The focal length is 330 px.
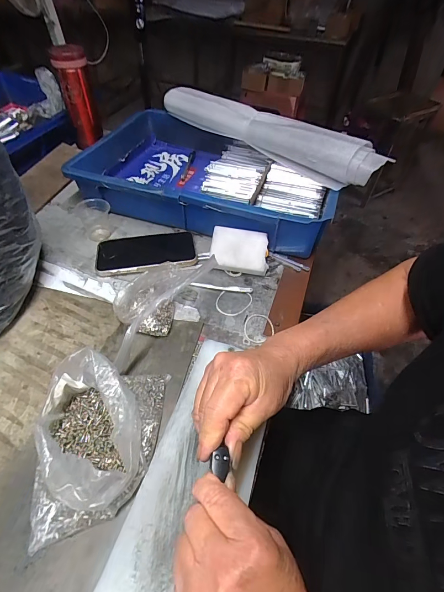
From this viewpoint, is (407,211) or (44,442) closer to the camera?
(44,442)

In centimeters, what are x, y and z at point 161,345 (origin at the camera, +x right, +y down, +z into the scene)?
(-7.3, 6.0, 39.7)

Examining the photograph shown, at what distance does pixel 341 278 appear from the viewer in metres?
1.325

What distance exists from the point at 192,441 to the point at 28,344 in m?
0.229

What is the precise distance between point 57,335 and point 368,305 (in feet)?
1.167

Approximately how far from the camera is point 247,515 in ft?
0.644

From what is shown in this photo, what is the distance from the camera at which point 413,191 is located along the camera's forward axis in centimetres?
164.8

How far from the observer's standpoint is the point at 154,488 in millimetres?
289

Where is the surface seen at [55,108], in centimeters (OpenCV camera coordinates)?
(-32.7, -36.8, 64.5)

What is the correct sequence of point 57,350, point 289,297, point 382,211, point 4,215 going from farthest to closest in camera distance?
point 382,211 → point 289,297 → point 57,350 → point 4,215

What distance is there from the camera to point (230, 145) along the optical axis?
0.618m

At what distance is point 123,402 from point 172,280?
15.7cm

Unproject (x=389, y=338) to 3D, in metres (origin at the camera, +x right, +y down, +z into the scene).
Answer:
(0.165, 0.042, 0.323)

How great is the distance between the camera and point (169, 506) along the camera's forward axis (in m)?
0.280

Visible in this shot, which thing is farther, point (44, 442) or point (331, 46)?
point (331, 46)

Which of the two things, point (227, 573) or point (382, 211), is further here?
point (382, 211)

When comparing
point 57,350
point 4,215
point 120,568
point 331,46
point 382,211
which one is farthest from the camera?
point 382,211

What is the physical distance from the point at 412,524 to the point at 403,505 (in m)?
0.011

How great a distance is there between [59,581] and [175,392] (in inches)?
6.77

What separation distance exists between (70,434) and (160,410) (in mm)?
86

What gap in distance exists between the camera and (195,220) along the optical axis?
51.1 cm

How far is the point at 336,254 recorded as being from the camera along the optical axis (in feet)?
4.574

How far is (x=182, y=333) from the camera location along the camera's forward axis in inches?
16.06
